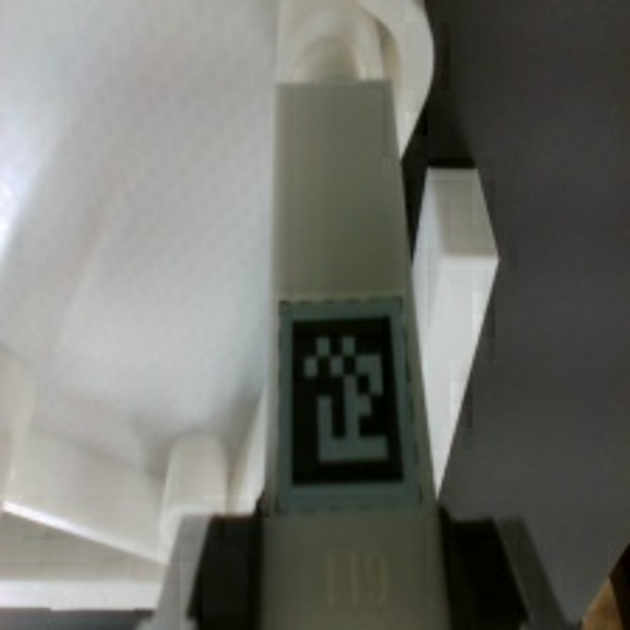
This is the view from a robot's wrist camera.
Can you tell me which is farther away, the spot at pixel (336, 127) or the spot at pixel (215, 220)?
the spot at pixel (215, 220)
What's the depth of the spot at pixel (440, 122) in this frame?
0.175 m
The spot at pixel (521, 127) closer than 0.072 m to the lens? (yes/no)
no
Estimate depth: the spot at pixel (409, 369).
0.085 m
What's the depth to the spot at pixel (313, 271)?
0.091 m
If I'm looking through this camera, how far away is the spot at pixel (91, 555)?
0.271 m
